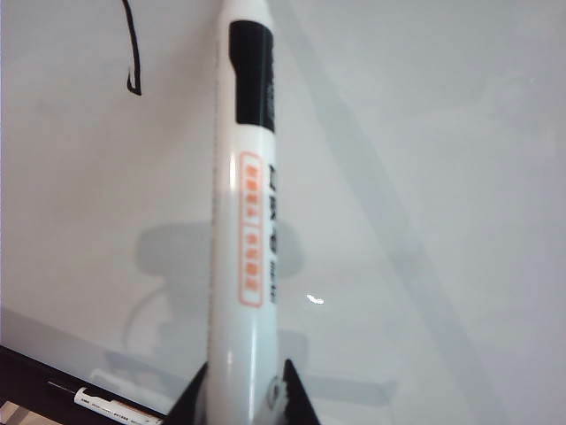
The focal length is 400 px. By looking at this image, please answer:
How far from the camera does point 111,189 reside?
206mm

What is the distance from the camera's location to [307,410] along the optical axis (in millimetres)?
81

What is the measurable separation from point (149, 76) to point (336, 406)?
9.02 inches

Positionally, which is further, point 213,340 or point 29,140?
point 29,140

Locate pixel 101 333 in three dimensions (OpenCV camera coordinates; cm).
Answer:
(-14.3, 9.3, 30.9)

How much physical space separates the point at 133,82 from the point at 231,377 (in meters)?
0.127

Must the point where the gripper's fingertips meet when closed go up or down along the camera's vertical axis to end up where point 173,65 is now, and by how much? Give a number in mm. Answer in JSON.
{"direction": "up", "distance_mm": 92}

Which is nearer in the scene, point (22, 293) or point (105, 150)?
point (105, 150)

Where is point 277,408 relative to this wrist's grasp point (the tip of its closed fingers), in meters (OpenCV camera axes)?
(0.007, 0.002, -0.016)

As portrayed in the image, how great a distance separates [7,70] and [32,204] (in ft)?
0.282

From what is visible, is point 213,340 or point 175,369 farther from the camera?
point 175,369

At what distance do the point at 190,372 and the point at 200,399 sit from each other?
0.240m

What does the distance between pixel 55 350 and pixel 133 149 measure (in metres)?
0.269

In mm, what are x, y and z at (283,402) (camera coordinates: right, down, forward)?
(-1, 38, 81)

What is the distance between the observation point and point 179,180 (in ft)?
0.618

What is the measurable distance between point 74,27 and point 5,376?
375 mm

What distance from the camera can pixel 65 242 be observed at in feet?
0.821

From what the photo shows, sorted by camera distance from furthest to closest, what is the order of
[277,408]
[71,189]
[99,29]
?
[71,189] > [99,29] > [277,408]

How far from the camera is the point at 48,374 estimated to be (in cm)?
38.6

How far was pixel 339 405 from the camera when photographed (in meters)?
0.266

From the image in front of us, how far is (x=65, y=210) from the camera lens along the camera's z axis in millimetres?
230

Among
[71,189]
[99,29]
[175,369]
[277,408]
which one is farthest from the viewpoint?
[175,369]

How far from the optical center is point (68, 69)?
0.167 m

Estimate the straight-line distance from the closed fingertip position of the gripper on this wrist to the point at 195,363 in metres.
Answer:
0.216

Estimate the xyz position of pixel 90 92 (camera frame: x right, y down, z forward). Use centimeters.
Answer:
(-8.3, -5.0, 17.0)

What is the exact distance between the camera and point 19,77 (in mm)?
178
